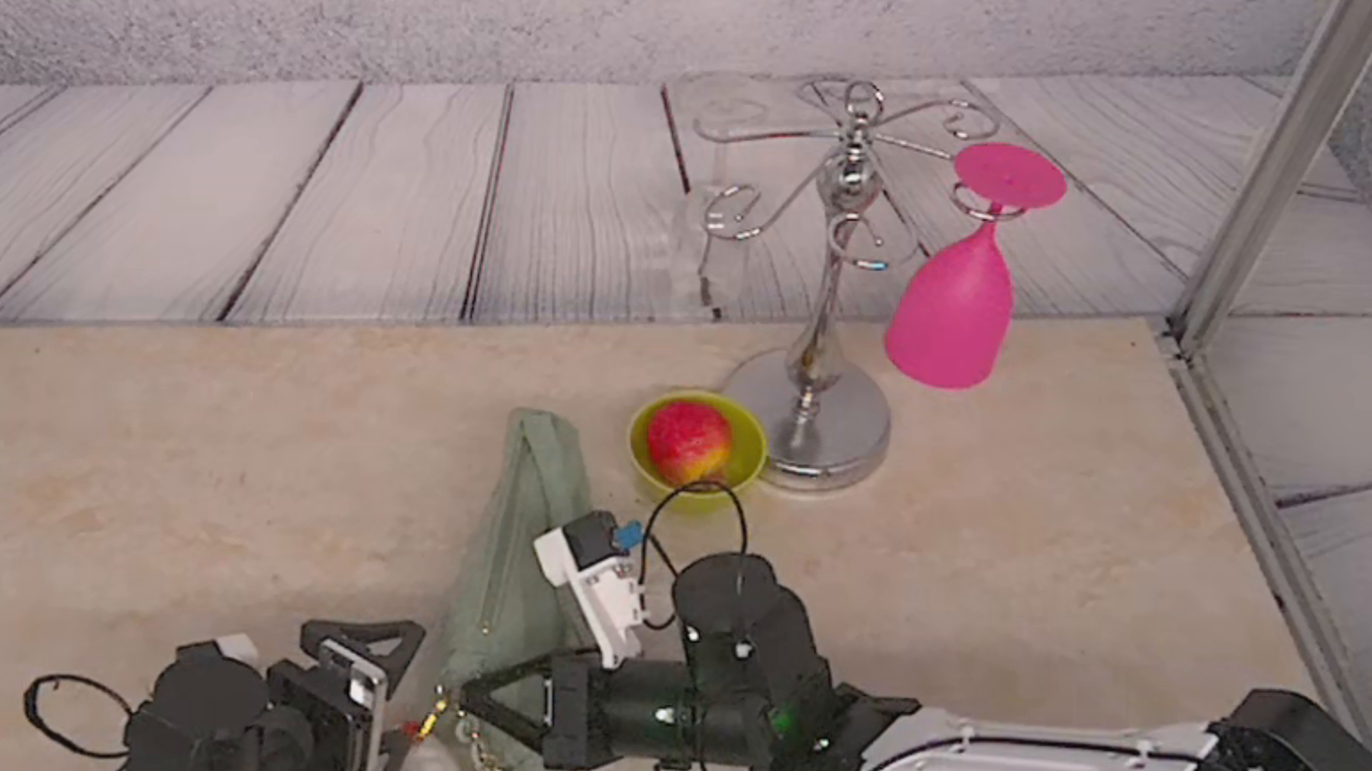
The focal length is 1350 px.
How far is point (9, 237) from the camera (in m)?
1.199
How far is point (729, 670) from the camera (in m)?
0.707
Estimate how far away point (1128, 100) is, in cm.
109.7
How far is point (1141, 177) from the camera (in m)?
1.158
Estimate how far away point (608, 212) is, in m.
1.176
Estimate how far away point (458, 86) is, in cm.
108.2
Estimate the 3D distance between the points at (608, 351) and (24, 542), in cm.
53.0
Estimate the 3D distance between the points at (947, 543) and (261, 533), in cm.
55.7
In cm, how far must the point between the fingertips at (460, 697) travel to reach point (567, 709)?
8.1
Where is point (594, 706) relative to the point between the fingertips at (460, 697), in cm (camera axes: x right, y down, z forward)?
7.7, -0.9, -7.1
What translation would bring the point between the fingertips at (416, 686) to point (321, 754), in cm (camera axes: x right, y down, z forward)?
-4.7, 1.9, -9.8
